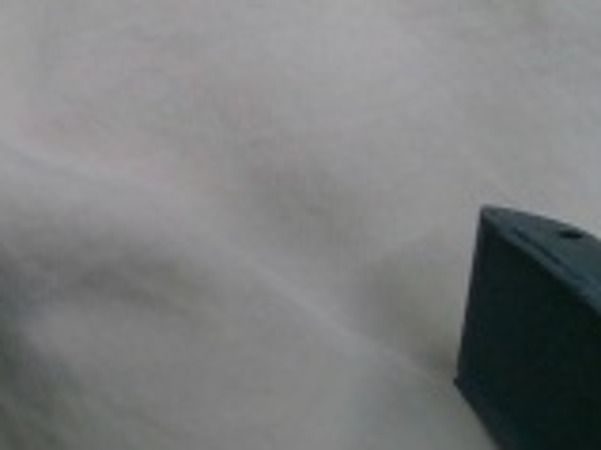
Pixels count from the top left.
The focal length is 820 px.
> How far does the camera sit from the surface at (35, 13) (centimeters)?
15.3 cm
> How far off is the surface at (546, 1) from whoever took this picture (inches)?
6.7 in
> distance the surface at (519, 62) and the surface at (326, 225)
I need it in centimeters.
5.5 cm
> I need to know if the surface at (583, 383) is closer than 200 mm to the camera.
Yep
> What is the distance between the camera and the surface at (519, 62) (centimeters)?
16.4 cm
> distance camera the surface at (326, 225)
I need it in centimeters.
13.6 cm
